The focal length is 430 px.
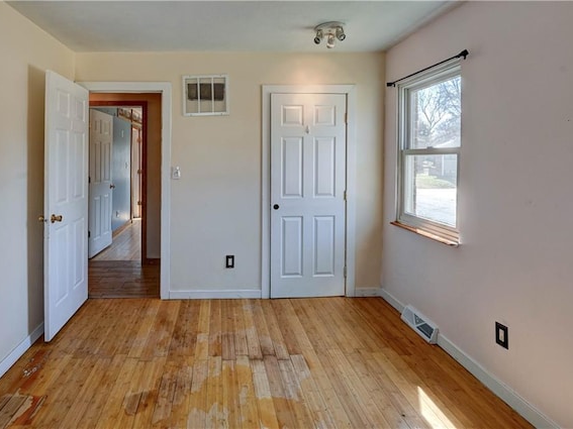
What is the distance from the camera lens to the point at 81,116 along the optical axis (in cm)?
348

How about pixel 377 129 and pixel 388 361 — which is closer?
pixel 388 361

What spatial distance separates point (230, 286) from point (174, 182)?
1.08 metres

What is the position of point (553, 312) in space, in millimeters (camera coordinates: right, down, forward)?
(1201, 441, 1916)

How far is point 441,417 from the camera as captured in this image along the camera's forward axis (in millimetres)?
2056

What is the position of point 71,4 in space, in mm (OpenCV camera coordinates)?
(-1329, -1298, 2623)

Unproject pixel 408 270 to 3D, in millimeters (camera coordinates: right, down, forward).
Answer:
(989, 449, 3439)

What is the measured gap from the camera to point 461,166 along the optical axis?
2.67 meters

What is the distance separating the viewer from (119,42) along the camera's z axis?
3.43 metres

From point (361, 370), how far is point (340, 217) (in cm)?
168

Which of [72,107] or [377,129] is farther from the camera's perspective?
[377,129]

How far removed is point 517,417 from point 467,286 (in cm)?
76

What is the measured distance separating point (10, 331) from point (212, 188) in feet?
6.13

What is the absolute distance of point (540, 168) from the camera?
6.49 feet

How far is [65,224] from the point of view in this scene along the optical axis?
316 cm

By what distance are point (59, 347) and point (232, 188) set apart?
184 centimetres

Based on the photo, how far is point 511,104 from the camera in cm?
218

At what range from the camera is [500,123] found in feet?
7.46

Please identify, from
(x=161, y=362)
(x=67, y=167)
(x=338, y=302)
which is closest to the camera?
(x=161, y=362)

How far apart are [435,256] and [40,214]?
111 inches

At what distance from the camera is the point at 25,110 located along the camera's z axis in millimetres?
2783

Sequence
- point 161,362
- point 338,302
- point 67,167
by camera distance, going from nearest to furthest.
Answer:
point 161,362 → point 67,167 → point 338,302

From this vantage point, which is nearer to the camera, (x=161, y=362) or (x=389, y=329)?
(x=161, y=362)
